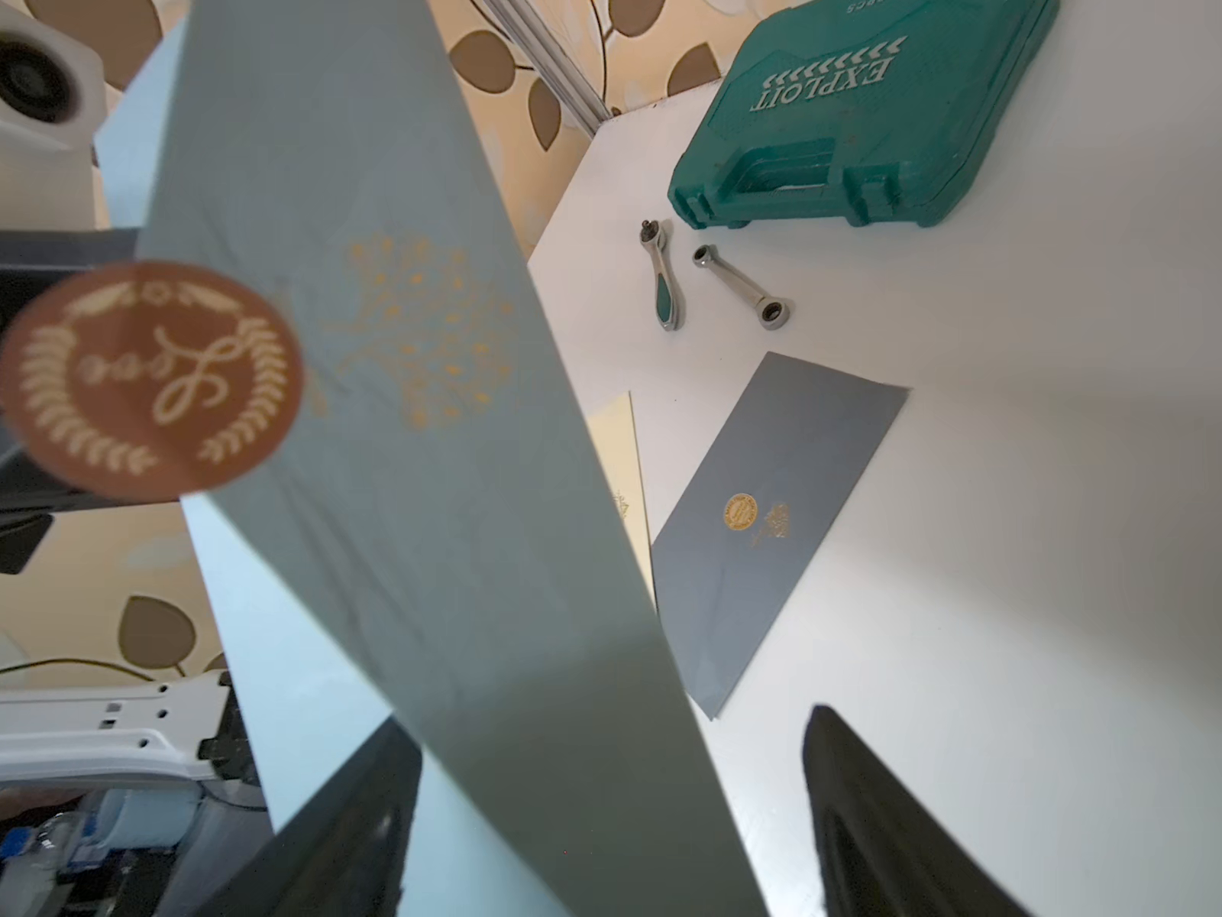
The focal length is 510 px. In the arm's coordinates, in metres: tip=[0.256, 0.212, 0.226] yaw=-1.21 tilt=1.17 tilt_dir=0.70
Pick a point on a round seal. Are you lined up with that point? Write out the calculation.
Round seal: at (147, 374)
Spot straight below the gripper: (905, 790)
Gap right in the picture ≈ -0.012 m
Gap up in the picture ≈ 0.034 m
Picture right, in the arm's axes = (cos(yaw), sin(yaw)) = (cos(-1.21), sin(-1.21)) = (0.353, -0.936)
Picture up, in the arm's axes = (-sin(yaw), cos(yaw)) = (0.936, 0.353)
Move = gap right × picture right + gap up × picture up = -0.012 × (0.353, -0.936) + 0.034 × (0.936, 0.353) = (0.028, 0.023) m
Goal = tip + move = (0.256, 0.212) + (0.028, 0.023) = (0.284, 0.235) m
Distance to move = √(0.028² + 0.023²) = 0.036 m
Lined up (within 0.02 m)? 0.036 ≥ 0.02, so no
